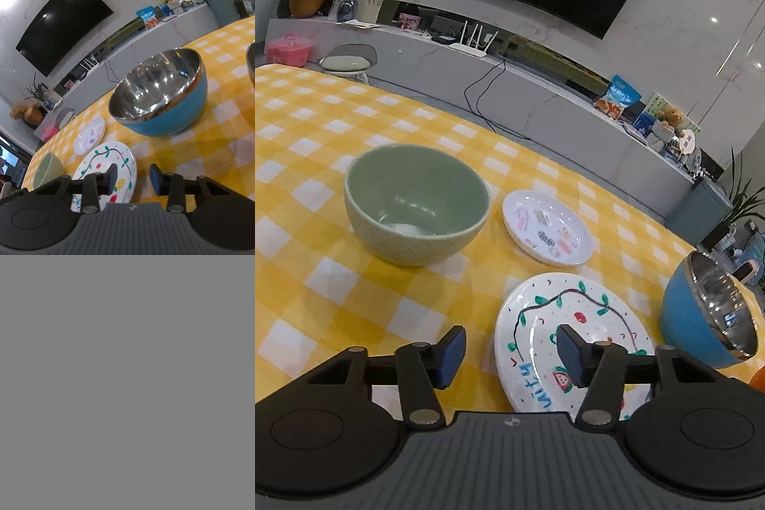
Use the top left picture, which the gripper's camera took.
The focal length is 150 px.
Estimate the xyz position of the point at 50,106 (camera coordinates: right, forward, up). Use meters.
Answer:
(-1.073, 1.843, 0.297)

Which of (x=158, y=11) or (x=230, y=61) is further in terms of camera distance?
(x=158, y=11)

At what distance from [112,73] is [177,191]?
4.986ft

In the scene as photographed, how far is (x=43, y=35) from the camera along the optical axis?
48.00 inches

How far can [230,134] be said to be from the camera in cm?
12.2

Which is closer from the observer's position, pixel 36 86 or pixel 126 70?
pixel 126 70

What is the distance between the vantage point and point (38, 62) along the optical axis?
1.460 meters

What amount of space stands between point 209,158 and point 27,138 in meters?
2.754

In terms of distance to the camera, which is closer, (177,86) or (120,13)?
(177,86)

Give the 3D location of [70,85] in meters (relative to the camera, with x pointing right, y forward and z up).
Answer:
(-0.773, 1.834, 0.563)

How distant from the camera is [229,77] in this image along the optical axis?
0.529 ft

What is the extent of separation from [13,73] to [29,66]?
1.184ft

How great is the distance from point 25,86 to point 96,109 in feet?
6.841

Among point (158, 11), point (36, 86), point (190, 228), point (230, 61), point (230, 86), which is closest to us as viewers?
point (190, 228)

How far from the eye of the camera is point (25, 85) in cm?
175.7

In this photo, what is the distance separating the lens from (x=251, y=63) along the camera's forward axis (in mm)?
74

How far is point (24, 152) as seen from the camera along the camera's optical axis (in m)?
2.090

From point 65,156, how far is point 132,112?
0.244 metres

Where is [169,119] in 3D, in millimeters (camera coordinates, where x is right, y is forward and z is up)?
(35, 121, 7)

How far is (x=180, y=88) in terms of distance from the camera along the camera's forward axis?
16.5 cm

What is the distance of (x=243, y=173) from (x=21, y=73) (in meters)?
2.372

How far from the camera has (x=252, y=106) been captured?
0.117 m

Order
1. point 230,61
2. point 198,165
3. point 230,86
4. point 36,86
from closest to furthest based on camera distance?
point 198,165 → point 230,86 → point 230,61 → point 36,86
